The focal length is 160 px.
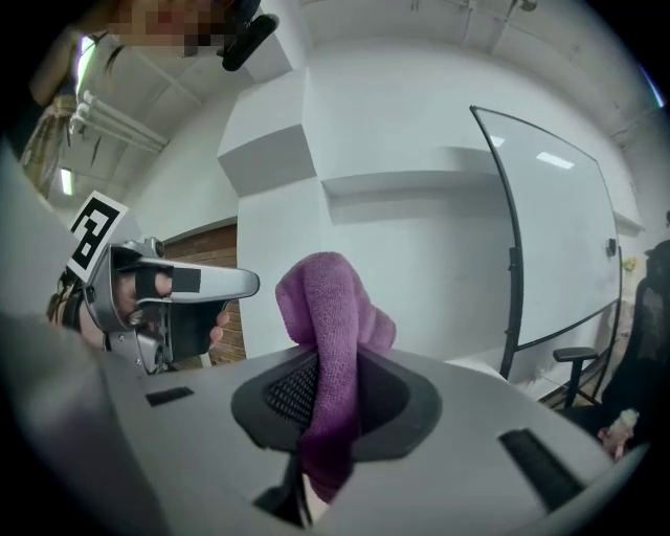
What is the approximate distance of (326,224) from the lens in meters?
0.635

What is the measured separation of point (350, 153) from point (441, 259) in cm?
60.2

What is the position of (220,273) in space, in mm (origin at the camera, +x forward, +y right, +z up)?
(116, -100, -6)

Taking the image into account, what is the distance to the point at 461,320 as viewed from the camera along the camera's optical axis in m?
0.611

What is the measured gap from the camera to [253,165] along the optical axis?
53.9cm

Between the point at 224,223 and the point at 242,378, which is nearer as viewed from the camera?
the point at 242,378

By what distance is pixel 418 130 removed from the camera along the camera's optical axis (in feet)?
1.706

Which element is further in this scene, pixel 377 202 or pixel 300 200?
pixel 377 202

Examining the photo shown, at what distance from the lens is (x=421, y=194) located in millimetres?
656

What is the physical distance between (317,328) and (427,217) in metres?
0.745

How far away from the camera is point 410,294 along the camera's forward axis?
0.665 m

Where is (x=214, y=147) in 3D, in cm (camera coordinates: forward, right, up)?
(81.0, -90.6, 86.6)

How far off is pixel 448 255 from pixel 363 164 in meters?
0.536

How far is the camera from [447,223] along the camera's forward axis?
631 mm

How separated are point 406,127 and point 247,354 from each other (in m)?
1.263

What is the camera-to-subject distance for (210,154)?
2.662 ft

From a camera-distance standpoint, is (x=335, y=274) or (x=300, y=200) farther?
(x=300, y=200)

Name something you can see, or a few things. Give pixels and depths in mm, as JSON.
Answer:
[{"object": "cloth", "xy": [330, 309], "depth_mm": 92}]
